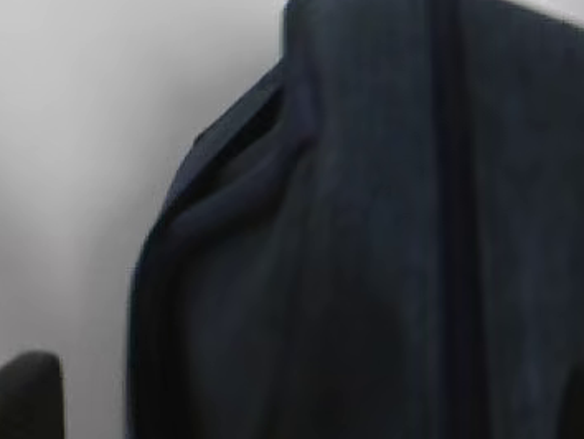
The camera sees pixel (492, 416) at a depth of 212 mm.
The camera sees pixel (45, 142) at a depth of 381 mm.
The camera sees pixel (18, 4) at a depth of 401 mm.
